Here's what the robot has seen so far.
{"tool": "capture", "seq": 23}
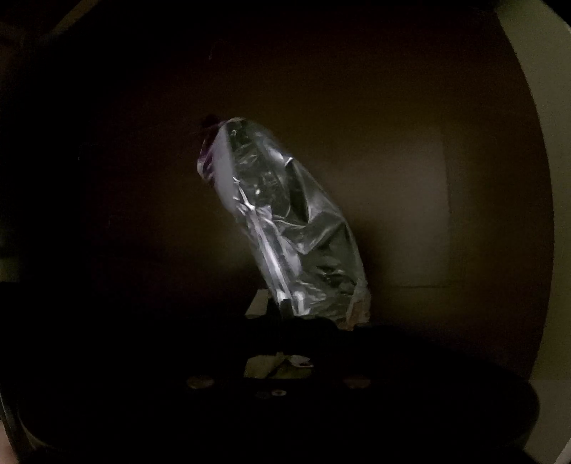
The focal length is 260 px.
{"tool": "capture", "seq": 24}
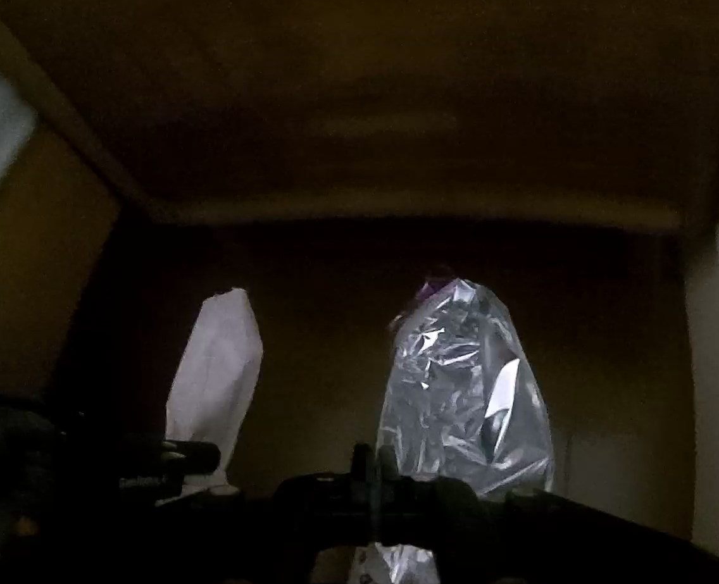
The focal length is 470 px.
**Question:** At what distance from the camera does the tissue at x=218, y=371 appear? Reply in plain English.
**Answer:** Roughly 26.3 cm.

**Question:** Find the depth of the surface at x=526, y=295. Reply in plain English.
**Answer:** 43.3 cm.

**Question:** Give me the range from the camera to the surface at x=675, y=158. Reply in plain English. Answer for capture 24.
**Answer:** About 24.9 cm from the camera.

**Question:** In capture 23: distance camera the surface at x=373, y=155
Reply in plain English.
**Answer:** The surface at x=373, y=155 sits about 19.6 cm away.

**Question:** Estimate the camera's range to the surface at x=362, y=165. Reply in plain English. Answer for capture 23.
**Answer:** I'd say 19.9 cm.

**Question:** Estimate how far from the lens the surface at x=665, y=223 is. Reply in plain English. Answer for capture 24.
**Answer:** Its depth is about 30.3 cm.

